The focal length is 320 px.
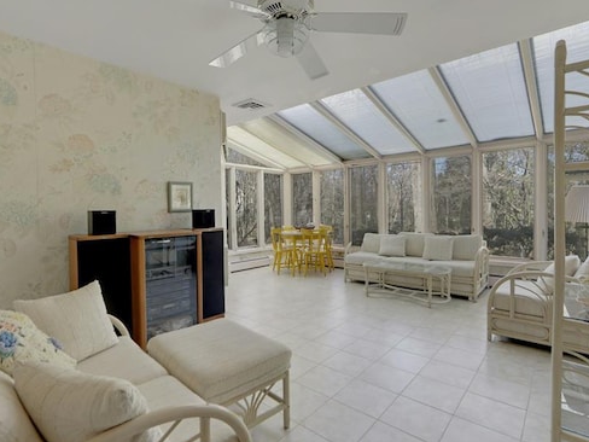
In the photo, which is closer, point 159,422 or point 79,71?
point 159,422

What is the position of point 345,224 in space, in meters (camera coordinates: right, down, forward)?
(1.09, 0.06, 6.96)

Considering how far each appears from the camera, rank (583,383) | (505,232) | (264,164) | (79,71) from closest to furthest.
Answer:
(583,383) → (79,71) → (505,232) → (264,164)

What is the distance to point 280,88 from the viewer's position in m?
3.46

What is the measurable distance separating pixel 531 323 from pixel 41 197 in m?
4.29

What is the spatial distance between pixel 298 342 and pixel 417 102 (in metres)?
3.39

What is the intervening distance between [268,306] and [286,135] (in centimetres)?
324

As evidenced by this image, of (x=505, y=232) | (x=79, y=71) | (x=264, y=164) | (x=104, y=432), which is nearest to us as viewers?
(x=104, y=432)

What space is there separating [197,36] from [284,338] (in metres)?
2.78

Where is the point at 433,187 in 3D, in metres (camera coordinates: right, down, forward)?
(2.50, -0.60, 5.87)

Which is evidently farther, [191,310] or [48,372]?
[191,310]

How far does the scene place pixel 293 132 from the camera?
5840mm

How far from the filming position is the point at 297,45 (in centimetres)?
193

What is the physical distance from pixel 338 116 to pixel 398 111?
92 centimetres

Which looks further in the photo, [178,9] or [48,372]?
[178,9]

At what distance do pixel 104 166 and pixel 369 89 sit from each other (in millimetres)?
3157

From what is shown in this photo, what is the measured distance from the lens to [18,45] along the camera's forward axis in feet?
7.56

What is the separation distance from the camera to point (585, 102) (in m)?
3.98

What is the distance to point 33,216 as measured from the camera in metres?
2.42

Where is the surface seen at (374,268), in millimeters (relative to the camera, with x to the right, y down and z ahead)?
(1222, 728, 4973)

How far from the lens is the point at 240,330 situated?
212 cm

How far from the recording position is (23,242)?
7.81 feet

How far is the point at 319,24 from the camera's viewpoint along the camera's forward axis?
1844mm
